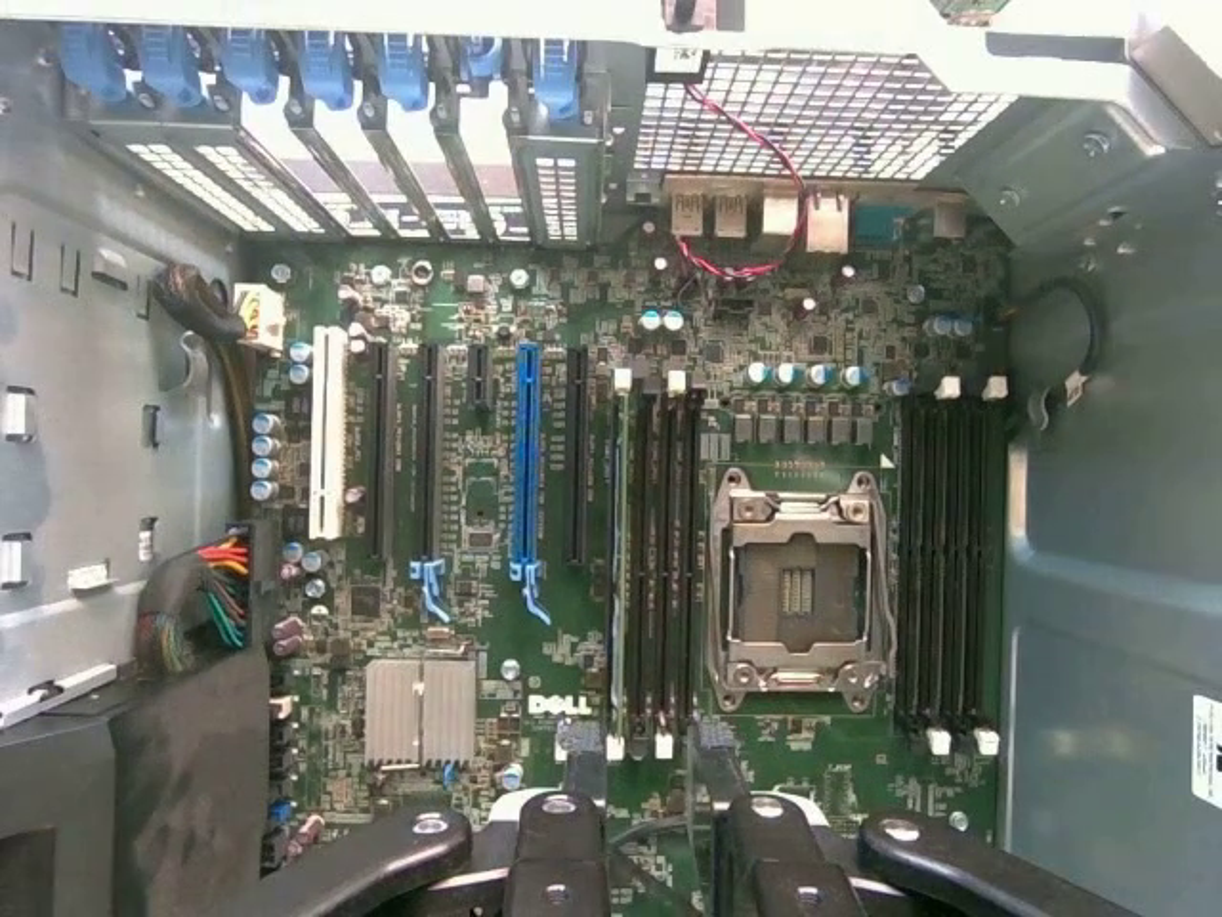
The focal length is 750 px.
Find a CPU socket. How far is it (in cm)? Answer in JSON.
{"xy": [799, 610], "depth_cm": 31.9}
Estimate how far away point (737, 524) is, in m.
0.314
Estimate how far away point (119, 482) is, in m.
0.238
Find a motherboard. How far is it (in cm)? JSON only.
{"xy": [583, 486], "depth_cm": 31.6}
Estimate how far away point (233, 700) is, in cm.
26.2
